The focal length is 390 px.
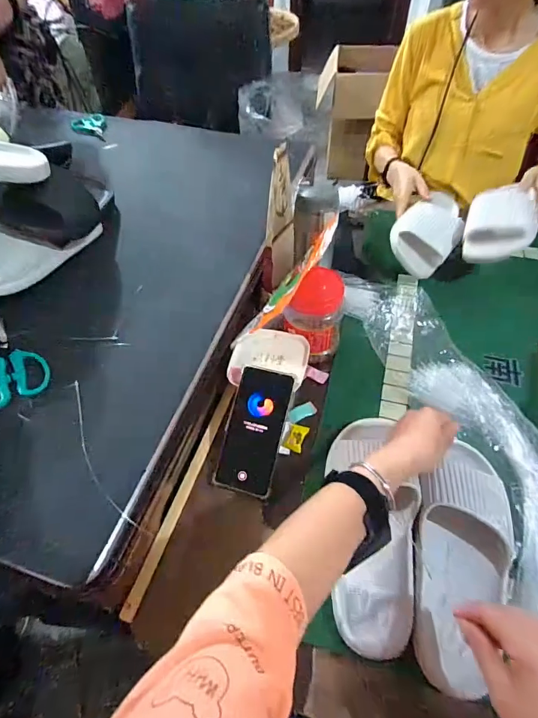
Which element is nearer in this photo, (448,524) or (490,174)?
(448,524)

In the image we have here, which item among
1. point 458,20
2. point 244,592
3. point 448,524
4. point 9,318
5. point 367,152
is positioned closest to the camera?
point 244,592

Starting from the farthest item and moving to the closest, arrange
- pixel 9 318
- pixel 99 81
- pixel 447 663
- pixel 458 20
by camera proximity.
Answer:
1. pixel 99 81
2. pixel 458 20
3. pixel 9 318
4. pixel 447 663

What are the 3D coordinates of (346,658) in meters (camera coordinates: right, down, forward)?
(0.081, 0.314, 0.406)

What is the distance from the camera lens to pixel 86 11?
1453 mm

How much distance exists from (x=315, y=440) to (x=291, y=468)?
0.177ft

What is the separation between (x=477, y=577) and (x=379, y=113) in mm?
1027

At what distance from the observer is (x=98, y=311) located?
576 mm

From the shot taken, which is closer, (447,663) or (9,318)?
(447,663)

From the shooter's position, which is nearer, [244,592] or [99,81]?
[244,592]

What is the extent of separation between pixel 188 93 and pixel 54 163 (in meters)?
1.116

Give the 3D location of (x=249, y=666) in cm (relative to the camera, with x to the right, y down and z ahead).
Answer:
(-1.1, 18.3, 23.1)

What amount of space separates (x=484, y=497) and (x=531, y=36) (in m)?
0.977

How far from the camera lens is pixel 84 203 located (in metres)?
0.658

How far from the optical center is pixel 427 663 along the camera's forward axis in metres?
0.385

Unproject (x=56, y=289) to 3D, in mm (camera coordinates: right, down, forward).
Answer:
(-319, -104, 586)

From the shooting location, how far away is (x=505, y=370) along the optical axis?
0.618 meters

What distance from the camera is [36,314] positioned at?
0.563 meters

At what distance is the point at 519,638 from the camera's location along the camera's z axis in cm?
29.7

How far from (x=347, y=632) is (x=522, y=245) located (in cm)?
63.6

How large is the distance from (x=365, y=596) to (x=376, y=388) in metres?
0.283

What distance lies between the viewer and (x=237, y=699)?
8.49 inches

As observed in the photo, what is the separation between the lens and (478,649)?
307 mm
